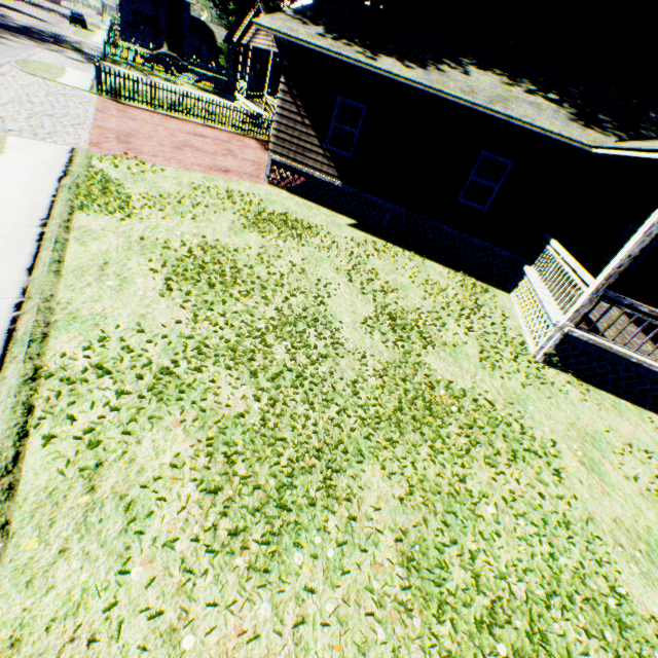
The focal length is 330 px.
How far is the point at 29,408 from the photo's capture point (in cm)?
347

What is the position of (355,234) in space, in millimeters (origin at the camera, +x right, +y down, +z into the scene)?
(906, -3250, 11367)

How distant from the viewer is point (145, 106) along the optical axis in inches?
700

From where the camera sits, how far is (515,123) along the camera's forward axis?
8859 mm

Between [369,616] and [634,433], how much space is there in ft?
23.0

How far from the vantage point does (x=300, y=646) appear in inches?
105

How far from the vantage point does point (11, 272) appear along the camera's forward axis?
4.86 m

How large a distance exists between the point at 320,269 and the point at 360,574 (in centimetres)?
646

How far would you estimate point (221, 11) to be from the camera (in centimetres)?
4191

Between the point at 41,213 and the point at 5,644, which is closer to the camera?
the point at 5,644

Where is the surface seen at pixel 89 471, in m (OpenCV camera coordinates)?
(-2.33, 1.39, 3.21)

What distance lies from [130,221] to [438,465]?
7.84 metres

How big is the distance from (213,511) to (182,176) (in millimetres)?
10743

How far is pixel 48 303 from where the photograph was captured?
4.66 metres

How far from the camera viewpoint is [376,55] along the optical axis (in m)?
9.75

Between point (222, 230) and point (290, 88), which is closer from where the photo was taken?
point (222, 230)

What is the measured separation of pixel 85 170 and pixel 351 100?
26.7ft

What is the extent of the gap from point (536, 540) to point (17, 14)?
199ft

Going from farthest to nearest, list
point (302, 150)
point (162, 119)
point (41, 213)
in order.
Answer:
point (162, 119), point (302, 150), point (41, 213)

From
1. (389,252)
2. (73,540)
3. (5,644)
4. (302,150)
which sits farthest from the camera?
(302,150)

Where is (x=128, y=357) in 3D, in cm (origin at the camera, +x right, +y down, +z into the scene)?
(-269, 38, 441)

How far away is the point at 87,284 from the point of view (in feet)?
17.4

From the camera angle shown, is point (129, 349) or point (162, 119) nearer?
point (129, 349)
